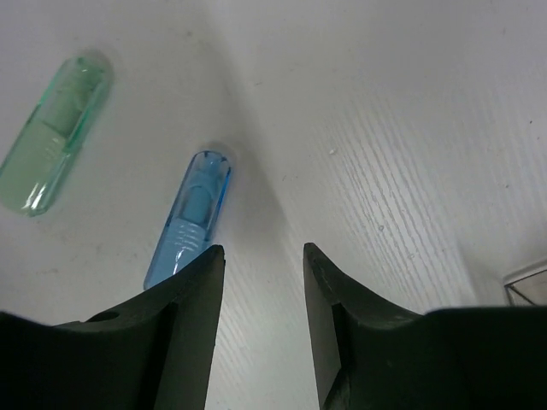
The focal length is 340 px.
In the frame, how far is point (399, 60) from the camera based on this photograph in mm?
162

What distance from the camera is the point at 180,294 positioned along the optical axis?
0.089m

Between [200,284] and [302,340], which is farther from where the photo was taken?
[302,340]

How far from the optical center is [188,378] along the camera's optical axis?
0.085m

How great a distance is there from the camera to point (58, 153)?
16.3 centimetres

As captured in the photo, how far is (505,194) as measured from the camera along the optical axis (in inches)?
6.95

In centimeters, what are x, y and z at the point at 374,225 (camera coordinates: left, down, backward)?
(-5.3, 0.9, -18.1)

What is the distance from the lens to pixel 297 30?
15.9 cm

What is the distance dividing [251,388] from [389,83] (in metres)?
0.191

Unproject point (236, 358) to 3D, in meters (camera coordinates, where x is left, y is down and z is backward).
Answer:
(0.023, 0.090, -0.202)

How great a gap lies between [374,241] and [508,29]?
12.0cm

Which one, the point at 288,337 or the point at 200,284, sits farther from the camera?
the point at 288,337

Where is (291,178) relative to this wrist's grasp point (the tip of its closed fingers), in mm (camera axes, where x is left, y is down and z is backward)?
(-14, -34, -27)

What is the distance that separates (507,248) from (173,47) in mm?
204

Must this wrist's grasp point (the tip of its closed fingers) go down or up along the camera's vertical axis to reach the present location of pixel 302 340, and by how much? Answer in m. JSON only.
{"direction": "down", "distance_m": 0.059}

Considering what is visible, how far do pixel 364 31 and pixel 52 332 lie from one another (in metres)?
0.170

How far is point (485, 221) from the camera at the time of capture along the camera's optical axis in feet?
0.591

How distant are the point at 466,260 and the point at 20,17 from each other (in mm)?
258

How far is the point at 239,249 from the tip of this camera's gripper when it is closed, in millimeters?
39

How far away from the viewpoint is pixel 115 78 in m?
0.165

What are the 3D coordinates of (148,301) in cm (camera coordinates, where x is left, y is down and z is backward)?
(3.2, 2.4, -8.5)

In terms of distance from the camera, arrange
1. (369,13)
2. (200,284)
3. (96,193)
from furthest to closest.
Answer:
(96,193), (369,13), (200,284)

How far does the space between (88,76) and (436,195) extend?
0.601 feet

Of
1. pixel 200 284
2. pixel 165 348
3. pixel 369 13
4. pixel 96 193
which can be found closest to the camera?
pixel 165 348

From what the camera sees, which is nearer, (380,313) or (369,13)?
(380,313)

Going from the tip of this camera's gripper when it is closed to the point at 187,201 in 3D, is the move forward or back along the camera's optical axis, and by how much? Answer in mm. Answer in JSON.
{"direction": "forward", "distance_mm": 19}

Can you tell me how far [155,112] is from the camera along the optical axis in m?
0.169
